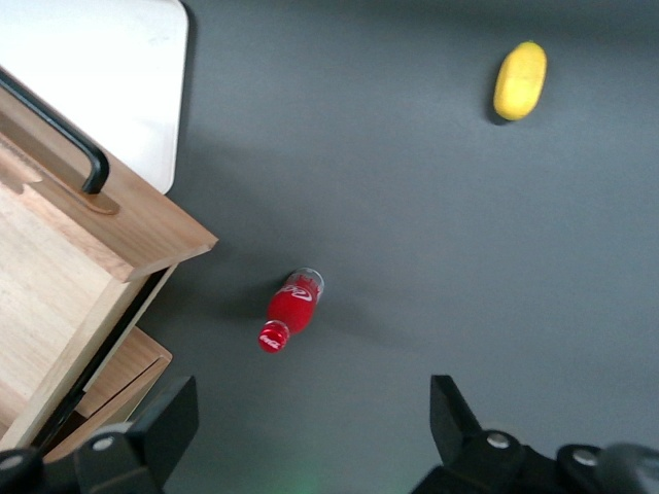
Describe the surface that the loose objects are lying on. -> A plain, flat grey surface
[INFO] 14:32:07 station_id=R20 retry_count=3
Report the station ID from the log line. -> R20
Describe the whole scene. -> A small red bottle with a red cap and a yellow oblong object lie on a plain grey surface. On the left is a light wooden piece of furniture with a black handle, next to a flat white item with rounded corners. Black gripper parts show along the bottom edge.
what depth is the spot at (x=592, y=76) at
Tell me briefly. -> Depth: 49.5 centimetres.
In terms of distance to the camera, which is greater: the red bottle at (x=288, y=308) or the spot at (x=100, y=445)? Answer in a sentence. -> The red bottle at (x=288, y=308) is more distant.
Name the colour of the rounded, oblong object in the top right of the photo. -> Yellow
